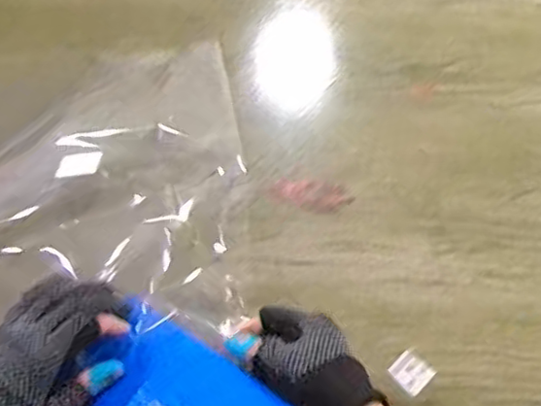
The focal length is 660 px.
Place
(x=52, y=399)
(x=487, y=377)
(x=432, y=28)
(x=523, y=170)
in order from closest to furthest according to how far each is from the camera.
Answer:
(x=52, y=399) → (x=487, y=377) → (x=523, y=170) → (x=432, y=28)

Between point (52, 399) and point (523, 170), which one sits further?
point (523, 170)

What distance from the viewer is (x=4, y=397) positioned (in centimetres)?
44.8

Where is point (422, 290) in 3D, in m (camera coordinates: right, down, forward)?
(0.132, 0.076, 0.573)

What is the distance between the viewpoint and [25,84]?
0.631 m

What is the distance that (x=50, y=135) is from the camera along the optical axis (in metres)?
0.617

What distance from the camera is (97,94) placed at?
636mm

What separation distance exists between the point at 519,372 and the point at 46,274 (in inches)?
15.60

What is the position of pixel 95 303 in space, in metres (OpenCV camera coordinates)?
(-0.128, 0.074, 0.488)

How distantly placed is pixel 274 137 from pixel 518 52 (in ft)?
0.910

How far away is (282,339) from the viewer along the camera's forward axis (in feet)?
1.591

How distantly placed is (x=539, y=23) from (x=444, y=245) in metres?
0.287

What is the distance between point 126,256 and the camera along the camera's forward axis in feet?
1.818

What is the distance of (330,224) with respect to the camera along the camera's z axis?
60.1 cm

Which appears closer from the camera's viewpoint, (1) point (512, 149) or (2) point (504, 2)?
(1) point (512, 149)

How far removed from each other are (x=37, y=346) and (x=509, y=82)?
0.511 metres

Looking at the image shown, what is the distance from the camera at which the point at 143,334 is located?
0.502m

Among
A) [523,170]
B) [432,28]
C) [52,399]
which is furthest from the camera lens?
[432,28]

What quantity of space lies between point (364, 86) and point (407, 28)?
0.287 ft

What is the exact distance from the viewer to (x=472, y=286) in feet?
1.894

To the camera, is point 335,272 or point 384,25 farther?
point 384,25

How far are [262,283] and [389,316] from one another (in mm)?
111

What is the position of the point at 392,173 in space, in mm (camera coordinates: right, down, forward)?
(117, -28, 632)
